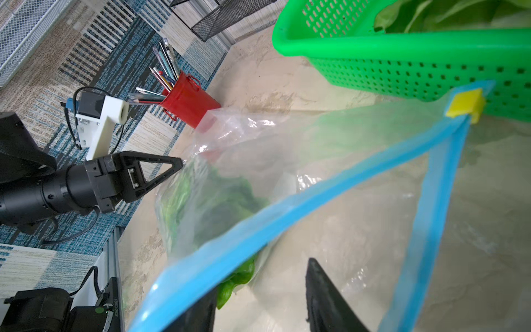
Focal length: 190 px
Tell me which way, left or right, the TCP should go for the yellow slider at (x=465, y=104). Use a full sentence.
To line up with the yellow slider at (x=465, y=104), the gripper must shift right.

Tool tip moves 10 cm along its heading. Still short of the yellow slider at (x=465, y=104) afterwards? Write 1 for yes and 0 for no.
0

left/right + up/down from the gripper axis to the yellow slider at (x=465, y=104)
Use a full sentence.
Aligning the claw with the yellow slider at (x=465, y=104) in the end effector's frame takes 11.7 cm to the right and 6.9 cm up.

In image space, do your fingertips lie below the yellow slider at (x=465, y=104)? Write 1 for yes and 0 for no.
1.

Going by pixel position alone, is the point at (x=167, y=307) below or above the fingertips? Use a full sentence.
In the photo, the point at (x=167, y=307) is below the fingertips.

